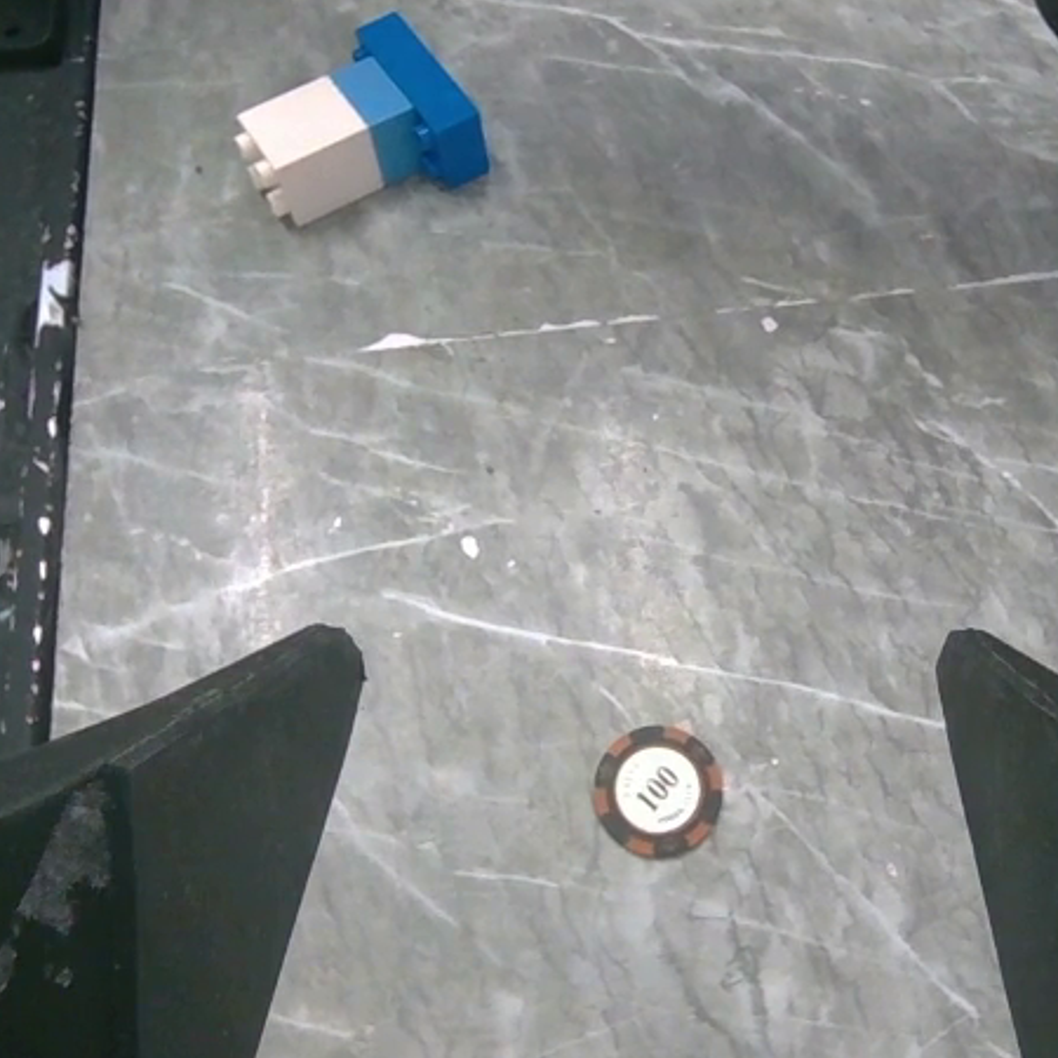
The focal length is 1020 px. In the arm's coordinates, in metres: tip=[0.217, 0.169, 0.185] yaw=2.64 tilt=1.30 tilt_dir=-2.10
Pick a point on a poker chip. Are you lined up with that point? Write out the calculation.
Poker chip: at (657, 781)
Spot straight below the gripper: (619, 834)
Error right in the picture ≈ 0.012 m
Error up in the picture ≈ 0.016 m
Picture right, in the arm's axes = (cos(yaw), sin(yaw)) = (cos(2.64), sin(2.64)) = (-0.877, 0.481)
Picture up, in the arm's axes = (-sin(yaw), cos(yaw)) = (-0.481, -0.877)
Move = error right * picture right + error up * picture up = 0.012 * (-0.877, 0.481) + 0.016 * (-0.481, -0.877) = (-0.018, -0.008) m
Goal = tip + move = (0.217, 0.169) + (-0.018, -0.008) = (0.199, 0.161) m
Length of the move = sqrt((-0.018)^2 + (-0.008)^2) = 0.01970 m
Lined up (within 0.02 m)? 0.01970 < 0.02, so yes
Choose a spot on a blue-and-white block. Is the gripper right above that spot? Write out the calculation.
Blue-and-white block: at (365, 128)
Spot straight below the gripper: (619, 834)
Error right in the picture ≈ -0.101 m
Error up in the picture ≈ 0.248 m
Picture right, in the arm's axes = (cos(yaw), sin(yaw)) = (cos(2.64), sin(2.64)) = (-0.877, 0.481)
Picture up, in the arm's axes = (-sin(yaw), cos(yaw)) = (-0.481, -0.877)
Move = error right * picture right + error up * picture up = -0.101 * (-0.877, 0.481) + 0.248 * (-0.481, -0.877) = (-0.031, -0.266) m
Goal = tip + move = (0.217, 0.169) + (-0.031, -0.266) = (0.186, -0.097) m
Length of the move = sqrt((-0.031)^2 + (-0.266)^2) = 0.268 m
Lined up (within 0.02 m)? 0.268 >= 0.02, so no
